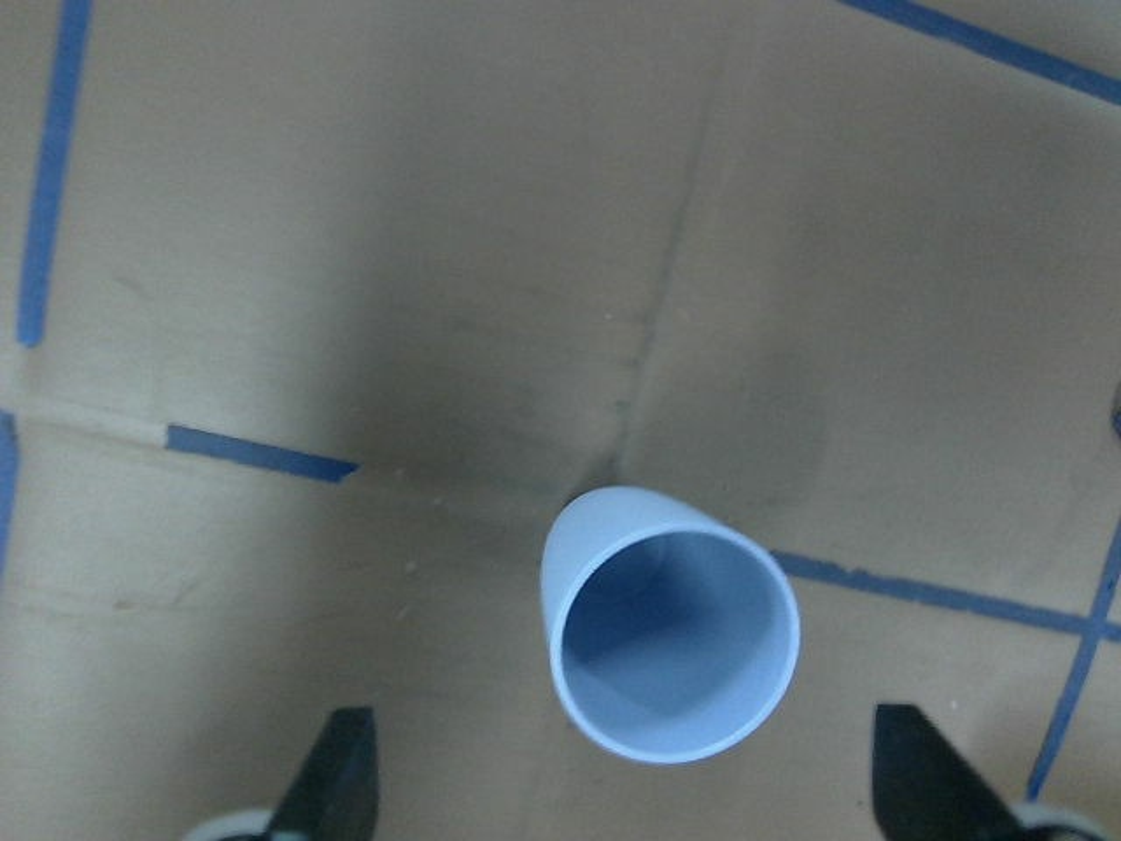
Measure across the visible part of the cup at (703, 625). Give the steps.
Actual size ≈ 8.1 cm
Edges: (545, 625), (797, 625)
Apparent size = 797 − 545 = 252 px
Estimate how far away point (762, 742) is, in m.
0.377
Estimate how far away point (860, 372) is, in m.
0.356
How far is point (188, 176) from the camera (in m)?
0.307
